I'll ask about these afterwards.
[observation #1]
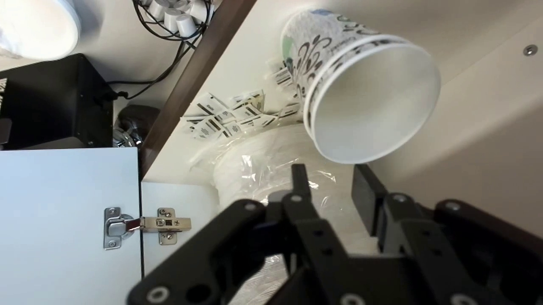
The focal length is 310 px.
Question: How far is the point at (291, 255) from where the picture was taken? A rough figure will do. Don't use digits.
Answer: One hundred ten millimetres

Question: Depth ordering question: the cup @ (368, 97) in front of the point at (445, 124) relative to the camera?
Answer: Yes

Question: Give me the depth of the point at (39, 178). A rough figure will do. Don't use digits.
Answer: Four hundred six millimetres

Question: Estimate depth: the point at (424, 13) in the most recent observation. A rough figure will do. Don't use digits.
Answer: Three hundred eleven millimetres

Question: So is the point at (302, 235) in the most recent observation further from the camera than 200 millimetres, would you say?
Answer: No

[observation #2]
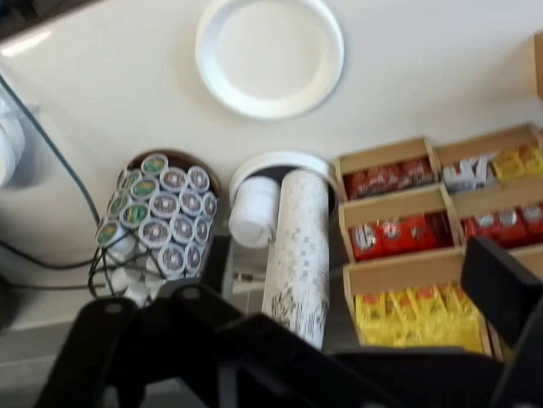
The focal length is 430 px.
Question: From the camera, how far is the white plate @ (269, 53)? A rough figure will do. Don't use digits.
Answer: Six hundred forty-six millimetres

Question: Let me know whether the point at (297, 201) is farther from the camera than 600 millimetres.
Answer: Yes

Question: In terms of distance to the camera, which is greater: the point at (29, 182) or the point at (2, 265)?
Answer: The point at (2, 265)

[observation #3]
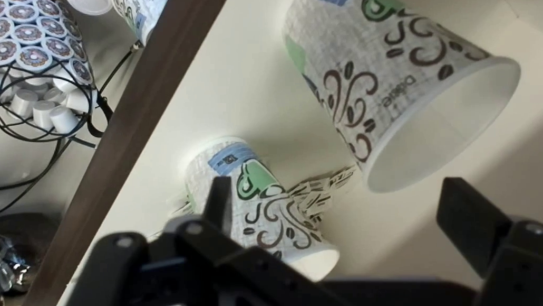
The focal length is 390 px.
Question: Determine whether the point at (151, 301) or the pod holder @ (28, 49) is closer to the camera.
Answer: The point at (151, 301)

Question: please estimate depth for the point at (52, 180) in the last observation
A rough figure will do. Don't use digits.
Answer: One thousand one hundred six millimetres

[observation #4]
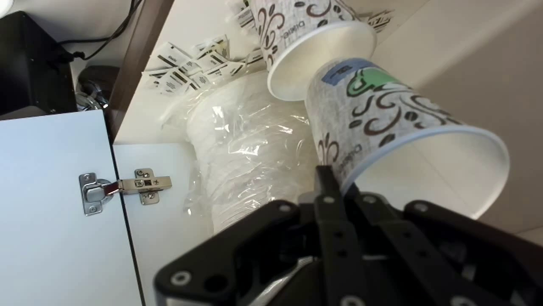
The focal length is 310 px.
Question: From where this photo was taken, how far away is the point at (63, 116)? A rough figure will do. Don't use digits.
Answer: Four hundred thirty-three millimetres

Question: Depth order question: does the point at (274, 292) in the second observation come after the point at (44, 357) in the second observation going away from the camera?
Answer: No

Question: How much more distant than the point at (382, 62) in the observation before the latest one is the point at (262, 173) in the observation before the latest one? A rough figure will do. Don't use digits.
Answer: One hundred one millimetres

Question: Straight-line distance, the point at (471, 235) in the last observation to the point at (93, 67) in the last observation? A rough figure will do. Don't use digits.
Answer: One thousand three hundred nineteen millimetres

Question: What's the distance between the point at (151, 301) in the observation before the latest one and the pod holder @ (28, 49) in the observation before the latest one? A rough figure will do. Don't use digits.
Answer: Six hundred forty-nine millimetres

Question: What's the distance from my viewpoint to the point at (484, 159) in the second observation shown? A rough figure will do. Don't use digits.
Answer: Six hundred eighty-three millimetres

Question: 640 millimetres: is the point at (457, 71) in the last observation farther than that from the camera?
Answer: No

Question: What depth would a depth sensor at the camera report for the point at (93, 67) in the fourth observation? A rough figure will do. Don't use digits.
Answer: One thousand one hundred forty-five millimetres

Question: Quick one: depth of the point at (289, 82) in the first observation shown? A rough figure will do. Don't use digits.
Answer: Three hundred forty-eight millimetres

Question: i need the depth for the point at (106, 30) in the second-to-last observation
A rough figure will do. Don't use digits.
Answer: Eight hundred fifty-six millimetres

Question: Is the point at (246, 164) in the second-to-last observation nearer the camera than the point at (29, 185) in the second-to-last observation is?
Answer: Yes

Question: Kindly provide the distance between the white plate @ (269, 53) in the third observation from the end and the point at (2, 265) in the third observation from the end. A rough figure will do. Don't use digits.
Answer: Nine hundred three millimetres

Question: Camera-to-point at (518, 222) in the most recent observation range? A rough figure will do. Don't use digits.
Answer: Three hundred thirty-nine millimetres

